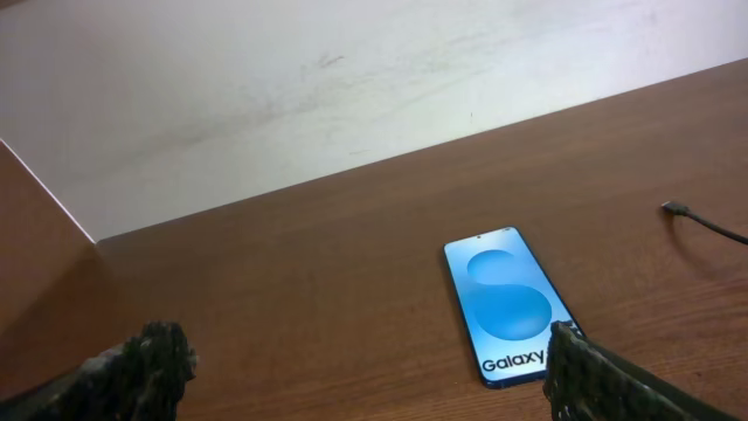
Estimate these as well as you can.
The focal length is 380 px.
How wide must the gripper open to fit around the phone located at (512, 304)? Roughly is fine. Write numbers in words.
Three inches
Where along the depth axis is the phone located at (512, 304), counting from the camera? Roughly is fine. Write numbers in words.
Twelve inches
